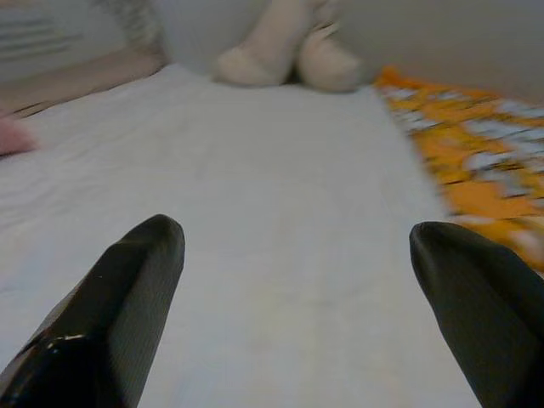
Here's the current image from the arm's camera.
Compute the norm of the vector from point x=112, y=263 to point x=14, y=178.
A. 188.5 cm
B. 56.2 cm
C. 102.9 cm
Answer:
B.
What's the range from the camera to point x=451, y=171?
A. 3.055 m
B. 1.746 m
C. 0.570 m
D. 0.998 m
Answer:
C.
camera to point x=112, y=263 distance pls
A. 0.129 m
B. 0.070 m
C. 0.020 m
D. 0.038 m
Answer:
B.
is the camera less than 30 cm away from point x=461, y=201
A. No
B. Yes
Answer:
A.
